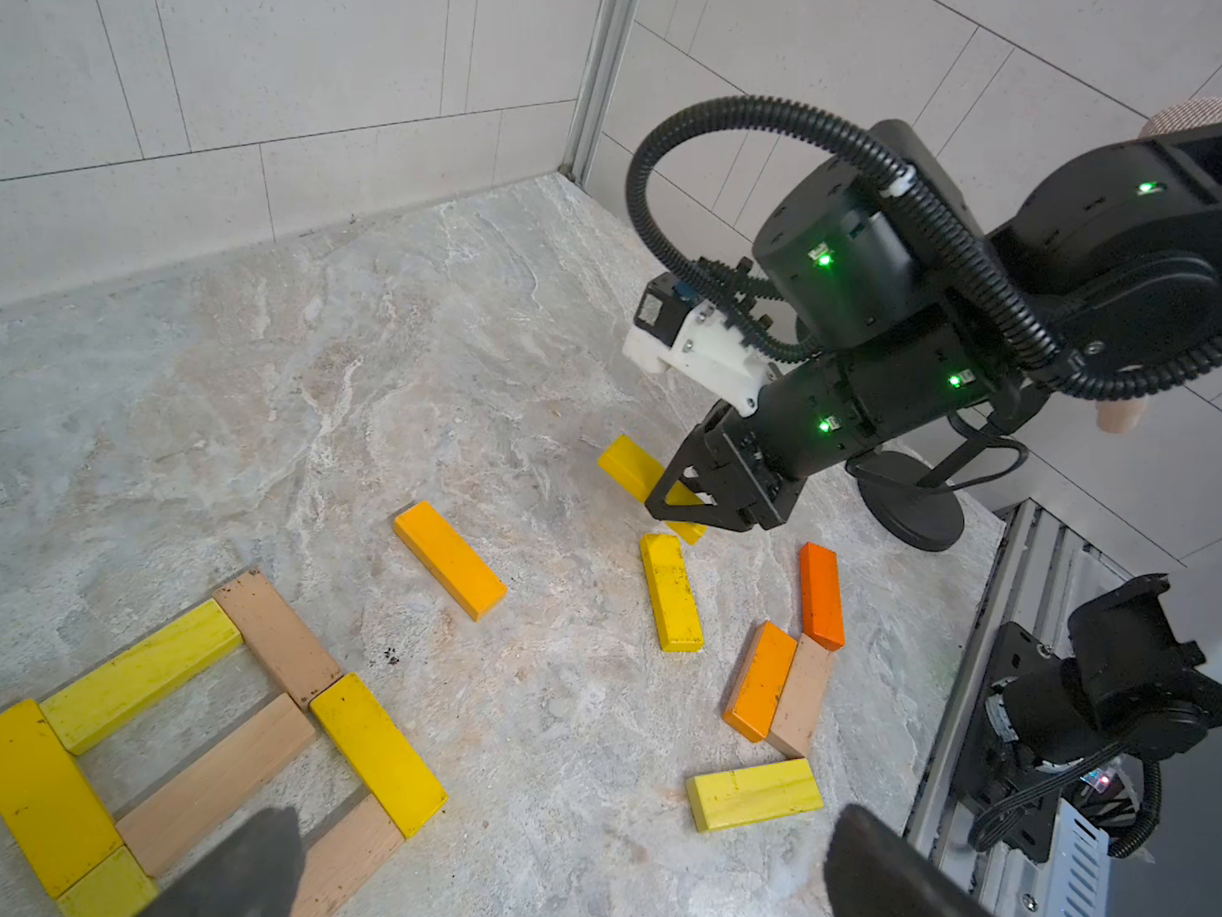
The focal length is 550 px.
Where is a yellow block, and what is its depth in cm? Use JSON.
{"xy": [141, 676], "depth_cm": 29.9}
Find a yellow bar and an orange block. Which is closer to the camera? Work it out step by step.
Yellow bar: at (346, 707), depth ≈ 31.7 cm
Orange block: at (759, 686), depth ≈ 39.9 cm
Depths: 31.7 < 39.9
Closer to the camera: yellow bar
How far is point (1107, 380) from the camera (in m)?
0.221
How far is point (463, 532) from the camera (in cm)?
41.3
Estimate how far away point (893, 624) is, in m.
0.489
